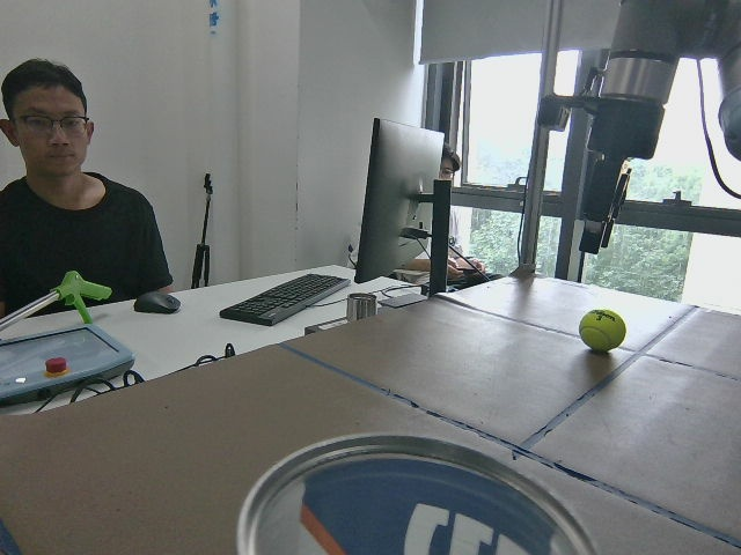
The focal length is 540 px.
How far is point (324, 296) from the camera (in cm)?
142.6
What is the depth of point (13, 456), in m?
0.495
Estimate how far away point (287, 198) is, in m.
2.471
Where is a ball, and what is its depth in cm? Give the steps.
Pixel: (600, 326)
Edges: (586, 313), (618, 345)
Size in the image = √((618 − 586)² + (345 − 313)²) = 45 px
True size ≈ 6.5 cm
Depth = focal length × true size ÷ size in the image = 540 × 6.5 ÷ 45 = 78.0 cm
